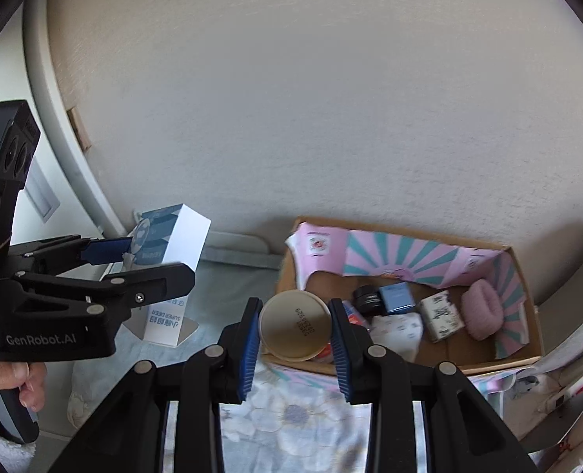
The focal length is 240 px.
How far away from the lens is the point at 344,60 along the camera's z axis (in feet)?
0.555

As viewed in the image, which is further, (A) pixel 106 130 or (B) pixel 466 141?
(A) pixel 106 130

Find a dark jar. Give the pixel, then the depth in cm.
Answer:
(367, 299), 28.8 cm

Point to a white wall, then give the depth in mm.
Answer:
[332,115], 213 mm

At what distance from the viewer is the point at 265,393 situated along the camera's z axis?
0.246 metres

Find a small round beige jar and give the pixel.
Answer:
(295, 326)

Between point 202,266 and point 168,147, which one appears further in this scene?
point 202,266

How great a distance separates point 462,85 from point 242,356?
10.43 inches

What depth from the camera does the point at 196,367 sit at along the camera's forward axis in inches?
2.61

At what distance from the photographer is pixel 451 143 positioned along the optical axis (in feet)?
0.643

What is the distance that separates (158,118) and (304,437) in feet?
1.392

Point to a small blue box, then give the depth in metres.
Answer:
[397,297], 0.283 metres

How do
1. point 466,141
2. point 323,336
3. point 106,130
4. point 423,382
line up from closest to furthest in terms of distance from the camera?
point 423,382 → point 323,336 → point 466,141 → point 106,130

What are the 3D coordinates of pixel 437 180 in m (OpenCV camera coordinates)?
(0.165, -0.065, 0.232)

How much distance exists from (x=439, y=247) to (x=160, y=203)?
0.424 metres

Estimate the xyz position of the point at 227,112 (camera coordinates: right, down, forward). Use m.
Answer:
(-0.070, -0.135, 0.231)

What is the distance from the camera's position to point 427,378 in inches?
2.46

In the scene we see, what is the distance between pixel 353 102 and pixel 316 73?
0.044m

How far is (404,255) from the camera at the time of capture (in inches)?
11.60

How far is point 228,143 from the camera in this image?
0.261 meters

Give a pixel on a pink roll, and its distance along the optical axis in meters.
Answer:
[483, 311], 0.234 meters

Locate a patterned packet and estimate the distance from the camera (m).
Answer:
(442, 320), 0.261 m

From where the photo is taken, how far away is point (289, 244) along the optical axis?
0.267 metres
